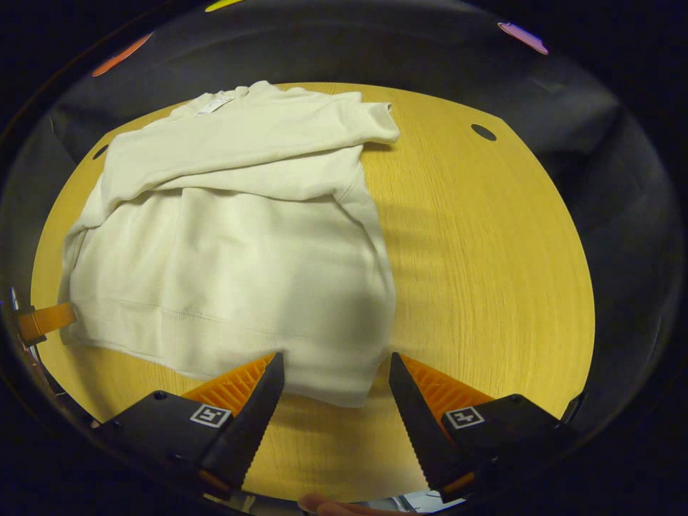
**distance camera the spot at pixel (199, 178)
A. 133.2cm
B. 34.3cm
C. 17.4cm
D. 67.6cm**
C

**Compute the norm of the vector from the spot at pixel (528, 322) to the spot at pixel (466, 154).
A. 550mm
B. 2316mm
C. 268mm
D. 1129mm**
C

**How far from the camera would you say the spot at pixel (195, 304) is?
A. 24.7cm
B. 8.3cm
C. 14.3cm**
C

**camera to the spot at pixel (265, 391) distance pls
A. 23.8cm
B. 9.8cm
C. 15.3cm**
B

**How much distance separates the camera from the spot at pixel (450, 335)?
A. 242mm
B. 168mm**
B

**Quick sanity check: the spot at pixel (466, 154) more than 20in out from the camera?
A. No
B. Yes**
A

